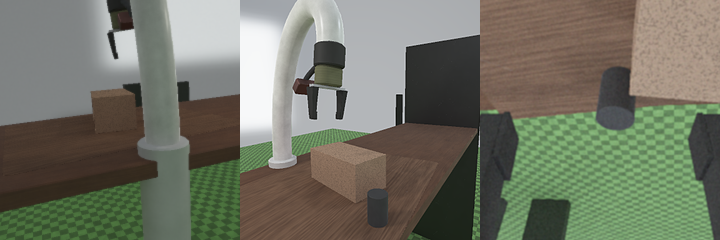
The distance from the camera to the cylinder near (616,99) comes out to 29.8 cm.
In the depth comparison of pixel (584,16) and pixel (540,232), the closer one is pixel (584,16).
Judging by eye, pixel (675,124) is 192.0 cm from the camera.
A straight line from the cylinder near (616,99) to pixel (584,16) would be 8.1 cm long.
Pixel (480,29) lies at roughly 30.9 cm from the camera.
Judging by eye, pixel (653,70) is 21.0 cm from the camera.
